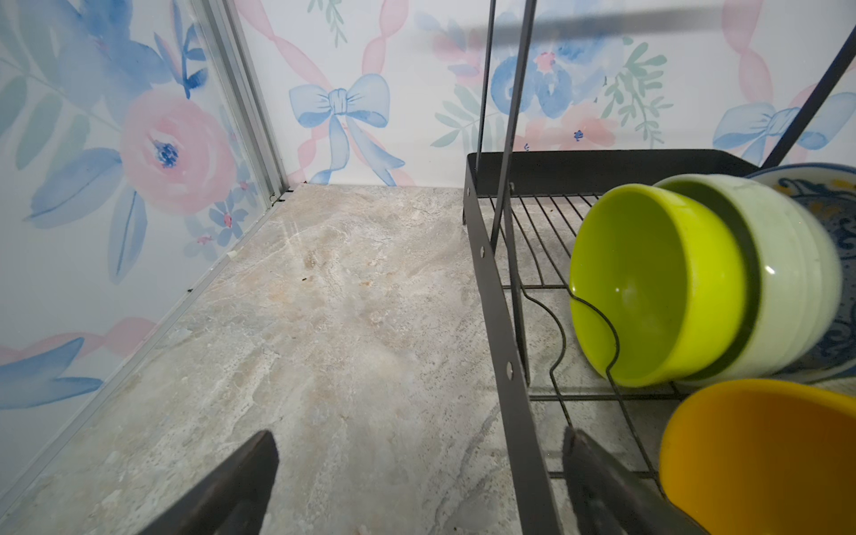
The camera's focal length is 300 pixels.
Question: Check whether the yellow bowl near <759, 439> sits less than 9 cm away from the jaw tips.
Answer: No.

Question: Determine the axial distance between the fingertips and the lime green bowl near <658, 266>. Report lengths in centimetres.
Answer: 10 cm.

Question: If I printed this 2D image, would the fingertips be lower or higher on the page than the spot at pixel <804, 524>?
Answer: Higher.

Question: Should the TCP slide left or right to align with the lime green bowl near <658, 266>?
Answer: Right.

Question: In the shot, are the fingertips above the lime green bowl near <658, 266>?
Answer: No.

